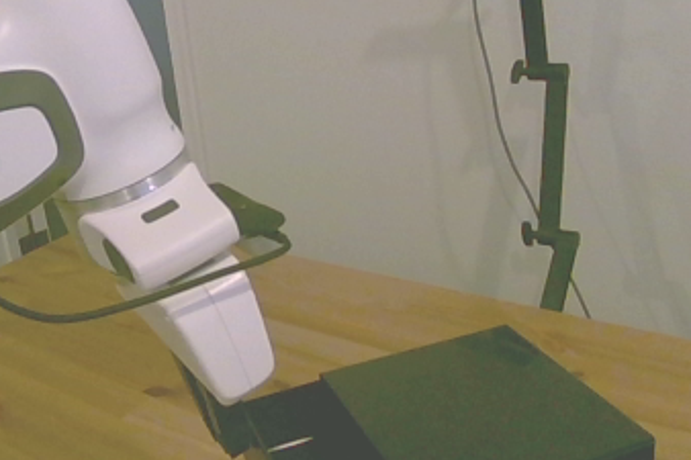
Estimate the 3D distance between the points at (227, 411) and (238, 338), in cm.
11.6
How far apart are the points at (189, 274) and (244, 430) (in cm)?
16.1
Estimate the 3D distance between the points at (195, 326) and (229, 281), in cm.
3.0
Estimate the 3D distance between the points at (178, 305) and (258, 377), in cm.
6.3
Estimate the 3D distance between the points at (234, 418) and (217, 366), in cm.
11.7
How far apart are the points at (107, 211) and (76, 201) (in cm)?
2.0
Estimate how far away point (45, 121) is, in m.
0.42
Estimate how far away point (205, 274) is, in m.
0.44
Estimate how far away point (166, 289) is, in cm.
43.3
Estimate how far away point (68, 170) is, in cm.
42.9
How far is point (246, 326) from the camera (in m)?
0.44
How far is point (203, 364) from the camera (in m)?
0.43
